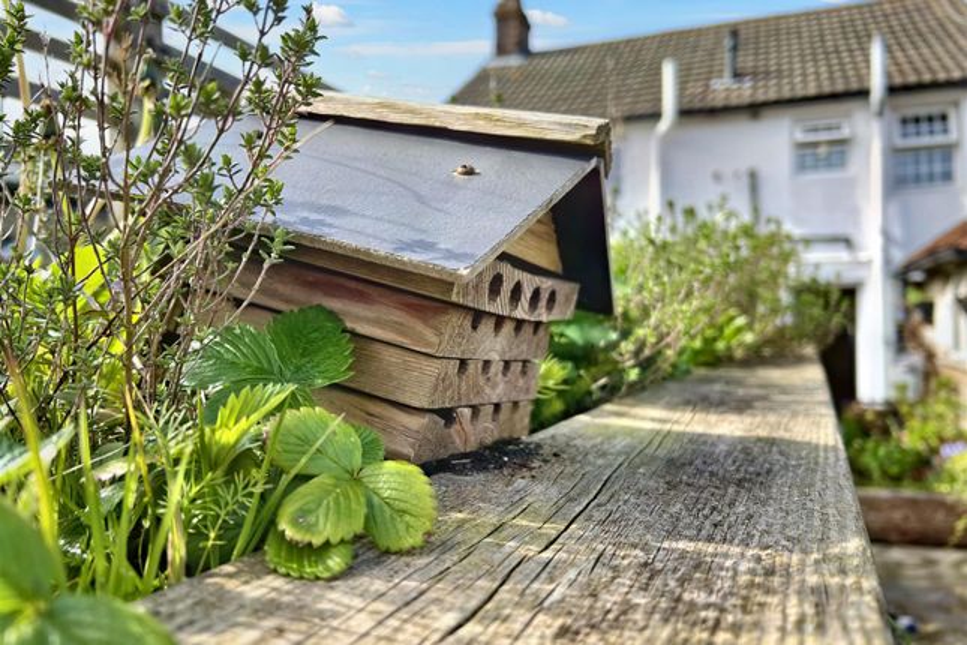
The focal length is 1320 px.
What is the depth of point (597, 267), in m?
0.878
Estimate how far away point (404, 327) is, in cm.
65.2
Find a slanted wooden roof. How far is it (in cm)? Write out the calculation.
Pixel: (441, 207)
Endpoints: (201, 135), (603, 204)
Size in pixels = sqrt((603 - 201)^2 + (204 - 135)^2) = 408 px
Real size: about 21.7 cm
Depth = focal length * real size / size in pixels = 1320 * 21.7 / 408 = 70.2 cm
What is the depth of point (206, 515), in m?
0.539
